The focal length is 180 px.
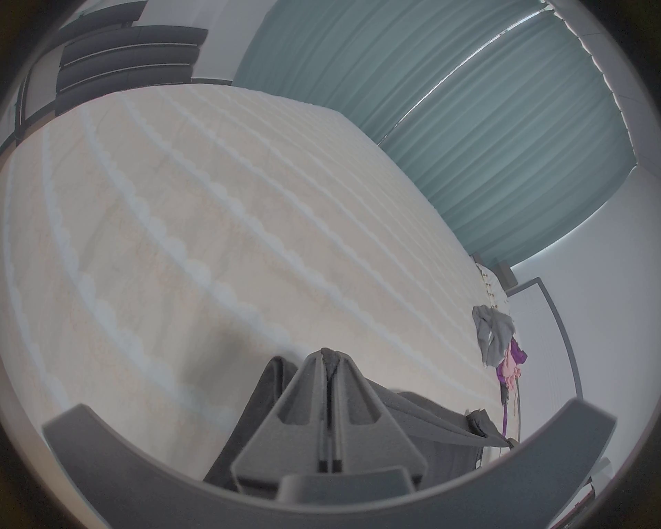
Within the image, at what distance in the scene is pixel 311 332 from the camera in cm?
16.4

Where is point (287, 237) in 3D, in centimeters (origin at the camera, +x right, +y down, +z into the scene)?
(-4.8, -3.2, 20.2)

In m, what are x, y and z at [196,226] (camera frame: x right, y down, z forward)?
(-0.124, -0.035, 0.141)

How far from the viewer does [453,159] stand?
107.5 cm

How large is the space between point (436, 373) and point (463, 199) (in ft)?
4.982

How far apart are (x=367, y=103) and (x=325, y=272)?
152.1 centimetres

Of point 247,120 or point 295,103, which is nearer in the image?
point 247,120

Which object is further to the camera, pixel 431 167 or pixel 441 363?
pixel 431 167

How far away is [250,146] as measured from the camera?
9.47 inches

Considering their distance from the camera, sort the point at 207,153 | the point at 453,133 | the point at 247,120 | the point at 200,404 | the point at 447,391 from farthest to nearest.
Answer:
the point at 453,133, the point at 247,120, the point at 447,391, the point at 207,153, the point at 200,404

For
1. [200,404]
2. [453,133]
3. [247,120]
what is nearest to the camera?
[200,404]

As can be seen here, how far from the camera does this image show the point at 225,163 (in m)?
0.195

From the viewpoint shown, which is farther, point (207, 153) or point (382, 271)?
point (382, 271)

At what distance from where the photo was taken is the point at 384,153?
3.232 feet

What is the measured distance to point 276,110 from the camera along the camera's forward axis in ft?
1.280

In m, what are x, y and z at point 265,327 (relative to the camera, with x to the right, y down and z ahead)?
(-0.054, 0.053, 0.141)

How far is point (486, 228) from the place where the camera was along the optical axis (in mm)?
1262

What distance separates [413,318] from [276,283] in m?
0.234

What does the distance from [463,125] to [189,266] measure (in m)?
1.670

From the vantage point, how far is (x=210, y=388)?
9.4cm

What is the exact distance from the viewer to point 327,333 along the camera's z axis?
174mm

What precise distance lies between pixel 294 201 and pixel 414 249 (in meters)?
0.323

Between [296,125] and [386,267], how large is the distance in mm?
426
